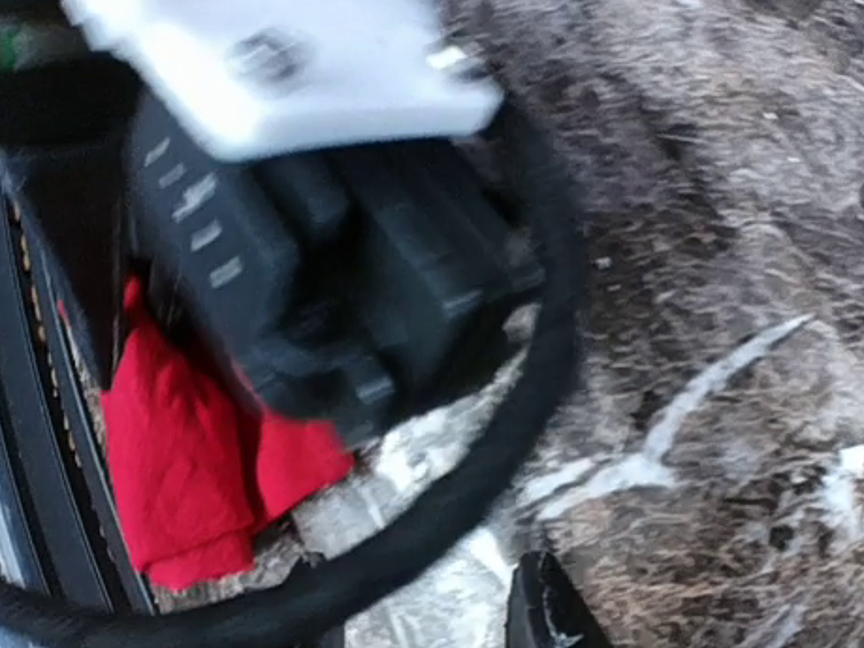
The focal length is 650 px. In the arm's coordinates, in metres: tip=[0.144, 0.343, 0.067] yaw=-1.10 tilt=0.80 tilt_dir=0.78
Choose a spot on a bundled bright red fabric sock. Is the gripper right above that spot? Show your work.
Bundled bright red fabric sock: pixel (204, 471)
Going straight down, the gripper lands at: (514, 537)
Offset right in the image ≈ -0.067 m
Offset up in the image ≈ 0.014 m
Image right, in the arm's axes = (cos(yaw), sin(yaw)) = (cos(-1.10), sin(-1.10)) = (0.454, -0.891)
Image up, in the arm's axes = (-sin(yaw), cos(yaw)) = (0.891, 0.454)
Move = offset right · image right + offset up · image up = -0.067 · (0.454, -0.891) + 0.014 · (0.891, 0.454) = (-0.018, 0.066) m
New position = tip + move = (0.144, 0.343) + (-0.018, 0.066) = (0.126, 0.409) m
Length of the move = √((-0.018)² + 0.066²) = 0.068 m
Lined up (within 0.02 m)? 0.068 ≥ 0.02, so no
